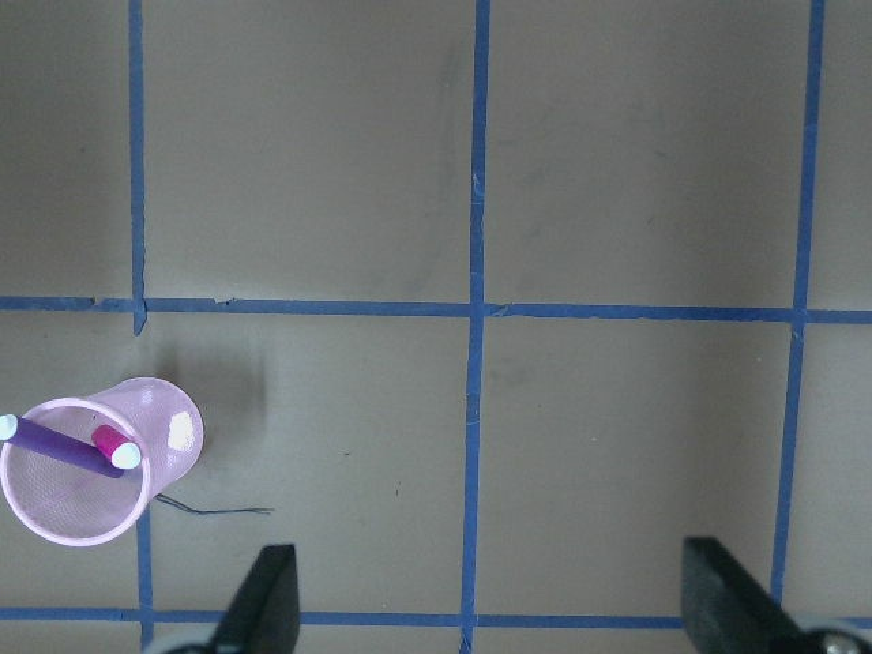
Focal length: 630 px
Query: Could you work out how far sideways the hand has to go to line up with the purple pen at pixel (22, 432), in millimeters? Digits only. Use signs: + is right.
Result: -236
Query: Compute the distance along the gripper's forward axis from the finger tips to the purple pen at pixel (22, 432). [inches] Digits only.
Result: 7.0
